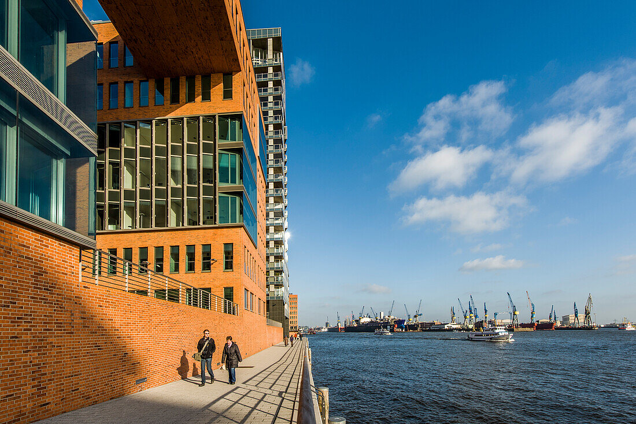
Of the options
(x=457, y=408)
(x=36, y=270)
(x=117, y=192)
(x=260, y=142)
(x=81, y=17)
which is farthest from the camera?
(x=260, y=142)

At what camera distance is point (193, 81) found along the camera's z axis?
32125 millimetres

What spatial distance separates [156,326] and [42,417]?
5.89m

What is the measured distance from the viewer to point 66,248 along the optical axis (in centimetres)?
1045

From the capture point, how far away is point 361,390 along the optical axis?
29.8 m

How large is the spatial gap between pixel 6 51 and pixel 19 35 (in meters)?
0.93

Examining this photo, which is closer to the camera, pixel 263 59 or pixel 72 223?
pixel 72 223

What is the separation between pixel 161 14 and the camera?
25.6 metres

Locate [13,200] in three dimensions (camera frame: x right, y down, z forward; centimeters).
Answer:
(-655, -25, 928)

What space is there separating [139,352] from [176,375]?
3739mm

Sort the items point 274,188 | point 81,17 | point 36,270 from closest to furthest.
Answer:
point 36,270 → point 81,17 → point 274,188

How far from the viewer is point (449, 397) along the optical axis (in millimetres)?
27172

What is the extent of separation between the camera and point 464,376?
3694 cm

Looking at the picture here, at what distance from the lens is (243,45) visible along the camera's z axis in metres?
35.3

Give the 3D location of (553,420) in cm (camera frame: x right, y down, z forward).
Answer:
(1171, 1036, 2148)

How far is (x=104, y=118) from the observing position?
31594 mm

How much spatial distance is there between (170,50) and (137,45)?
205 cm

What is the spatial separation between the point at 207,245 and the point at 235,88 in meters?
11.8

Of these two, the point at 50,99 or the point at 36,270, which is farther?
the point at 50,99

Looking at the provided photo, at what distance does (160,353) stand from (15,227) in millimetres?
7657

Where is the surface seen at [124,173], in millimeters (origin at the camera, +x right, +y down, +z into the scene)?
(-13908, -2807, 31094)

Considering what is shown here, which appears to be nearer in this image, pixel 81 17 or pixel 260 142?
pixel 81 17

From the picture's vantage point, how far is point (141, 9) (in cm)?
2509
